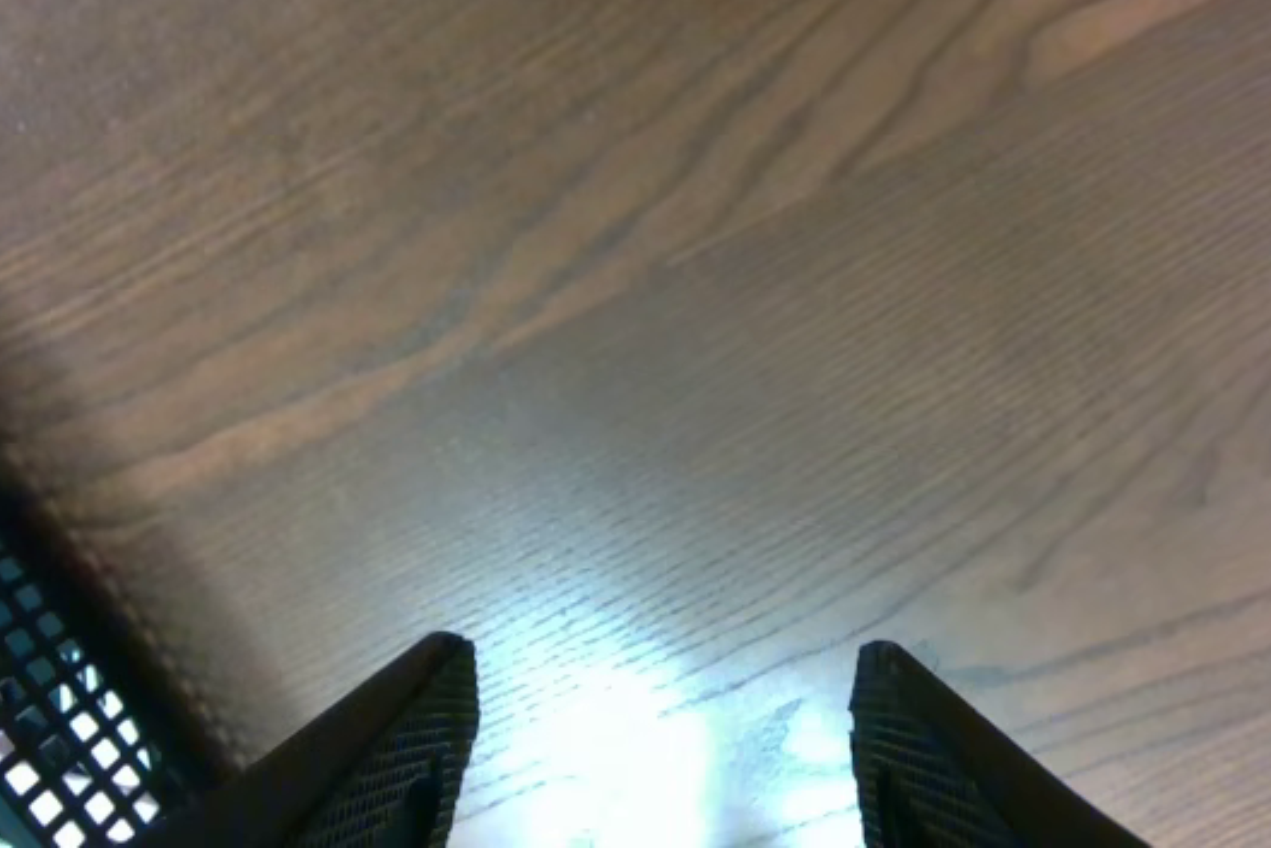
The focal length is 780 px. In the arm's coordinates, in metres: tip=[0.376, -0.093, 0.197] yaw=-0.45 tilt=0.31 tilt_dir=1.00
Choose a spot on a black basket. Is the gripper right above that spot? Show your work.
Black basket: pixel (32, 699)
Where the gripper would land: (640, 437)
Error right in the picture ≈ -0.204 m
Error up in the picture ≈ -0.084 m
Picture right, in the arm's axes = (cos(yaw), sin(yaw)) = (cos(-0.45), sin(-0.45)) = (0.900, -0.435)
Picture up, in the arm's axes = (-sin(yaw), cos(yaw)) = (0.435, 0.900)
Move = error right * picture right + error up * picture up = -0.204 * (0.900, -0.435) + (-0.084) * (0.435, 0.900) = (-0.220, 0.013) m
Goal = tip + move = (0.376, -0.093) + (-0.220, 0.013) = (0.156, -0.080) m
Distance to move = sqrt((-0.220)^2 + 0.013^2) = 0.220 m
Lined up (within 0.02 m)? 0.220 >= 0.02, so no
